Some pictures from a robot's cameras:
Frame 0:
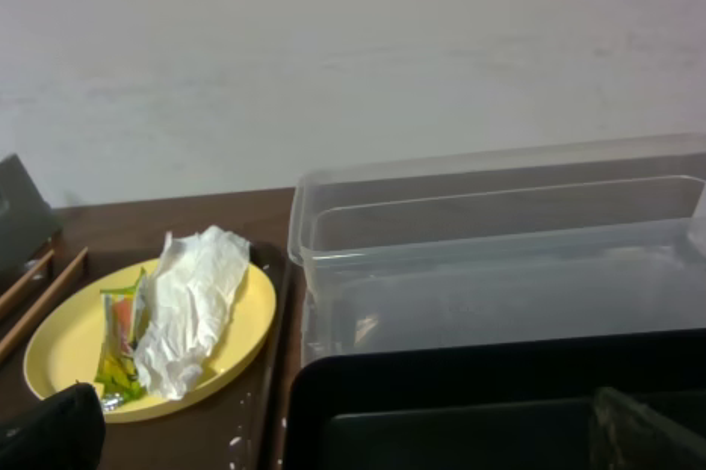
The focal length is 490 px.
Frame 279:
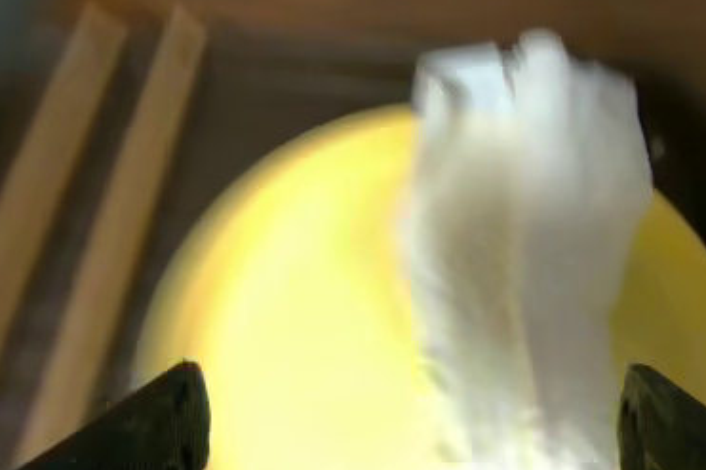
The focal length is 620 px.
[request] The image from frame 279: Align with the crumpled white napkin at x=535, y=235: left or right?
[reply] right
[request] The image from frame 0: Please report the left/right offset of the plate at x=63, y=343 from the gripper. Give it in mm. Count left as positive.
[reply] +214
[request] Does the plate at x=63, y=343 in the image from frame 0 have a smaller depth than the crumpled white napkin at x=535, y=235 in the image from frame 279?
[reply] no
